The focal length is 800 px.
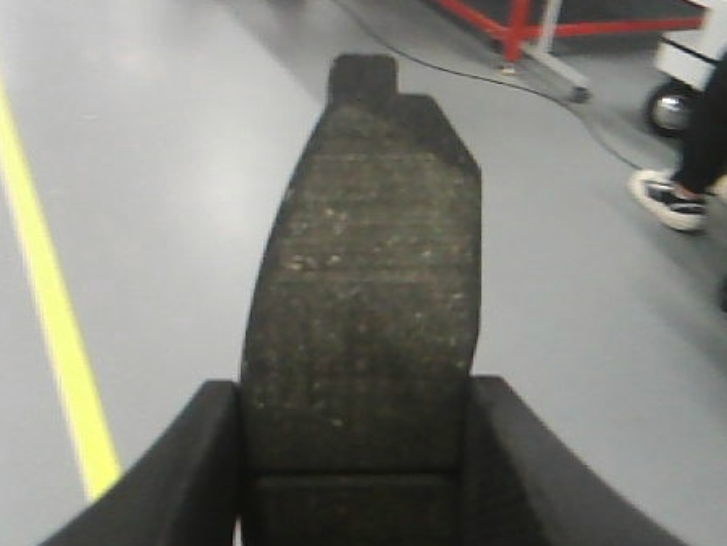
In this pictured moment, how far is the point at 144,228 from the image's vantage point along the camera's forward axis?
1965mm

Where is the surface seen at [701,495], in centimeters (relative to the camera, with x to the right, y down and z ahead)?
(62.0, 40.7, 150.5)

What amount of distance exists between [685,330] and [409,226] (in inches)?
77.23

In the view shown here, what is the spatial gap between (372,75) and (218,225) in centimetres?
191.7

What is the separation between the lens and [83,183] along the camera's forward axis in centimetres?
209.6

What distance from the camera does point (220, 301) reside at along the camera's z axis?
5.791ft

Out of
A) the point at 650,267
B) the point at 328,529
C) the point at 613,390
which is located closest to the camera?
the point at 328,529

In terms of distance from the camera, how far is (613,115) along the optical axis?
2951mm

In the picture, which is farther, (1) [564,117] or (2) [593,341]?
(1) [564,117]

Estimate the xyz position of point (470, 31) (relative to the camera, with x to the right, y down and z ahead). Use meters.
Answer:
(0.488, -1.101, 3.589)

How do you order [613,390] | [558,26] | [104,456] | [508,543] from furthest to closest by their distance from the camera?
[558,26]
[613,390]
[104,456]
[508,543]

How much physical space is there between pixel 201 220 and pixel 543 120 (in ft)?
4.617

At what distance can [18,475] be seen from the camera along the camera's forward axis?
1327mm

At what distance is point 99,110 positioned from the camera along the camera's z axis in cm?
246.6

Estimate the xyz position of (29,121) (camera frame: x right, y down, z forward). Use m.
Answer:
(-0.992, -0.449, 2.347)

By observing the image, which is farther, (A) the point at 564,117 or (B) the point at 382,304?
(A) the point at 564,117

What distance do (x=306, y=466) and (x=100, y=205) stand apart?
6.677ft

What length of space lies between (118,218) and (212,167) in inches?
14.54

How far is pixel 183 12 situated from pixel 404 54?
0.964m

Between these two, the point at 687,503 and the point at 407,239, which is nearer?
the point at 407,239

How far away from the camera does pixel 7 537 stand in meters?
1.234

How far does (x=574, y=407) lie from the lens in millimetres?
1646

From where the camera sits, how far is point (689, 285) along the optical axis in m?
2.085
